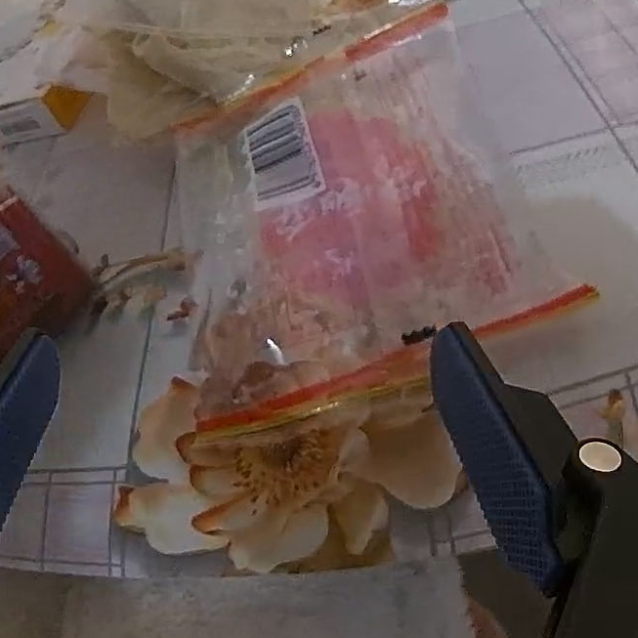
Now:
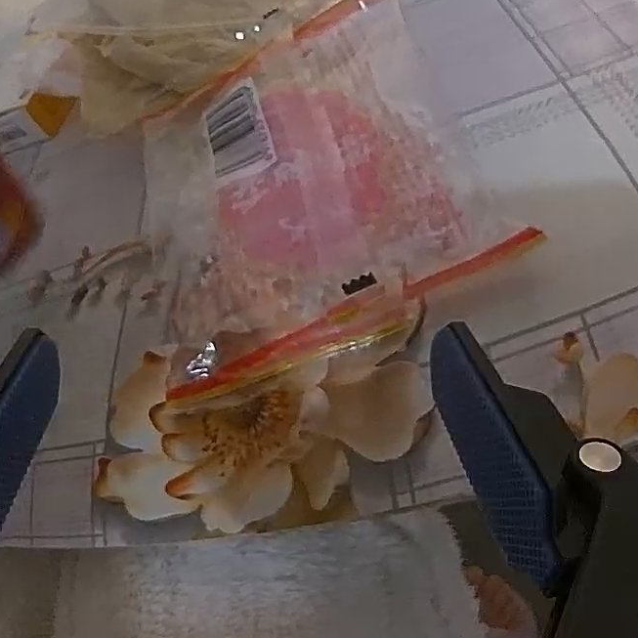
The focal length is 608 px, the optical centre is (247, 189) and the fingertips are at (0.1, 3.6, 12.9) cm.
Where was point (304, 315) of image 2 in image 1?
[347, 352]
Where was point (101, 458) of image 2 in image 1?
[122, 486]
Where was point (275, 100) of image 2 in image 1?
[322, 122]
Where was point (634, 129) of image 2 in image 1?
out of view
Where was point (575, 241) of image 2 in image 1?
[624, 300]
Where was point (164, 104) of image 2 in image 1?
[199, 113]
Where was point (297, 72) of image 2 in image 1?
[347, 95]
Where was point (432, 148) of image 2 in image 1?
[483, 189]
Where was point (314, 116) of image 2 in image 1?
[364, 144]
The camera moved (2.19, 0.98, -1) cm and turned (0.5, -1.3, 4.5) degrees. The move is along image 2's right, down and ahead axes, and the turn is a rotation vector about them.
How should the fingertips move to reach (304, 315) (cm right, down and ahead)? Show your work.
Match in image 1: (347, 352)
Lens distortion: small
Without the rotation = (347, 352) rotated by (-0.5, 1.3, -4.5) degrees = (374, 349)
Shift in x = 374 - 304 = 70 px
Pixels from centre = 374 - 247 = 127 px
Depth = (focal length * move right - pixels from centre * move ahead) / shift = (608 * 2.19 - 127 * (-1)) / 70 = (1331.52 - (-127)) / 70 = 1458.52 / 70 = 20.8 cm
Right of the camera = (x - centre x) * depth / focal length = (304 - 247) * 20.8 / 608 = 2.0 cm
Down from the camera = (y - centre y) * depth / focal length = (315 - 189) * 20.8 / 608 = 4.3 cm
From the fingertips = (right, down, depth) - fingertips = (2.0, 4.3, 20.8) - (0.1, 3.6, 12.9) = (1.9, 0.7, 7.9) cm
Between the fingers? no
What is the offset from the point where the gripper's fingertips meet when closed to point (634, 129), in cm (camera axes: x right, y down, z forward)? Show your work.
Match in image 1: out of view, so can't triangulate
Depth by eye: about 18.7 cm
Right of the camera: about 14.0 cm
Down from the camera: about -2.2 cm
From the fingertips = (right, down, depth) - fingertips = (14.0, -2.2, 18.7) - (0.1, 3.6, 12.9) = (13.9, -5.8, 5.8) cm
Between the fingers? no
